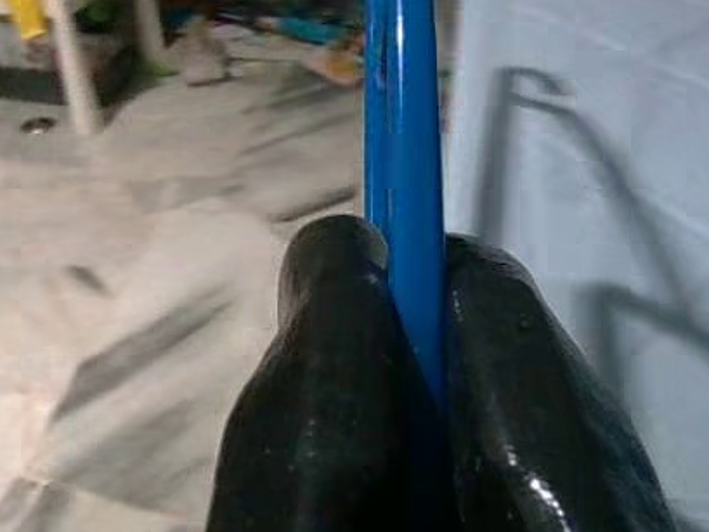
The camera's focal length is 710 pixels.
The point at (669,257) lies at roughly 232 mm from the camera.
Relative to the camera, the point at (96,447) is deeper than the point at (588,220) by 787 mm.
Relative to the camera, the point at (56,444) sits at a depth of 1038 mm.
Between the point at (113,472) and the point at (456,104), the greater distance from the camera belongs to the point at (113,472).
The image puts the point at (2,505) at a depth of 968 mm.
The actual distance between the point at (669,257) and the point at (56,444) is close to 1005 mm.
